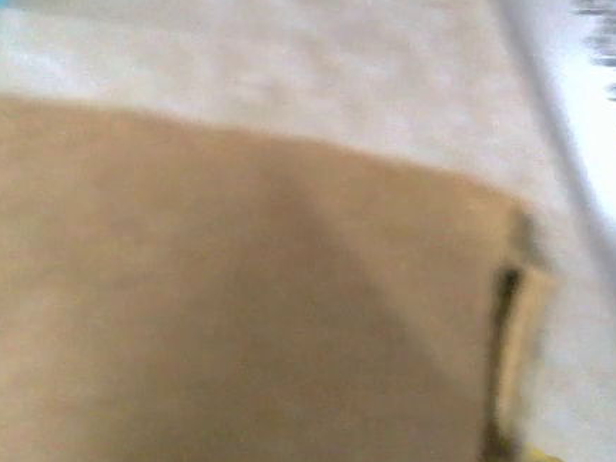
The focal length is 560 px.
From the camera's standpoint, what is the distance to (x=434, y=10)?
1.048 ft

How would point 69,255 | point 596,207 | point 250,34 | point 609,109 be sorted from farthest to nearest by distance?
point 596,207
point 609,109
point 250,34
point 69,255

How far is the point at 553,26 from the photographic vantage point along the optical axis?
356 millimetres

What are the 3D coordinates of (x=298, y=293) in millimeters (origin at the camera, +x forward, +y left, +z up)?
(221, 4, -24)

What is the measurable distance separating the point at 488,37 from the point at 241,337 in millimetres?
251

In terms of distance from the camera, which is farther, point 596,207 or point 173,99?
point 596,207

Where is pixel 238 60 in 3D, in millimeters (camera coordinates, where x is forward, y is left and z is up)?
(251, 31, 77)

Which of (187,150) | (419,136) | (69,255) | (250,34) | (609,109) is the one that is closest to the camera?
(69,255)

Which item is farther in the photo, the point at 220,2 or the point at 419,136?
the point at 419,136

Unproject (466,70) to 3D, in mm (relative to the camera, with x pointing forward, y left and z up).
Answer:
(331, -96, 97)

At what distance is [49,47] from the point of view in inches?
8.19

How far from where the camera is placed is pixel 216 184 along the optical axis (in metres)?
0.232

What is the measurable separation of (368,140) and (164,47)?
11.1 cm

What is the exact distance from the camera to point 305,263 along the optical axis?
0.750ft

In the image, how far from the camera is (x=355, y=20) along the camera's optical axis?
0.288 m

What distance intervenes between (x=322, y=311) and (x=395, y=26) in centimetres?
17.1

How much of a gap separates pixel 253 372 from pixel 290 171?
0.088m

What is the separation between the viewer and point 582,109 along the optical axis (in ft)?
1.213

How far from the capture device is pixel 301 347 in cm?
21.3

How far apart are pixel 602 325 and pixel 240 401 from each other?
29.8 centimetres

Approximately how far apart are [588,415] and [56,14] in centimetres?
38.7

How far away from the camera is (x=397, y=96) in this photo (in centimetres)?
30.0

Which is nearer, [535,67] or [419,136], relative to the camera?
[419,136]
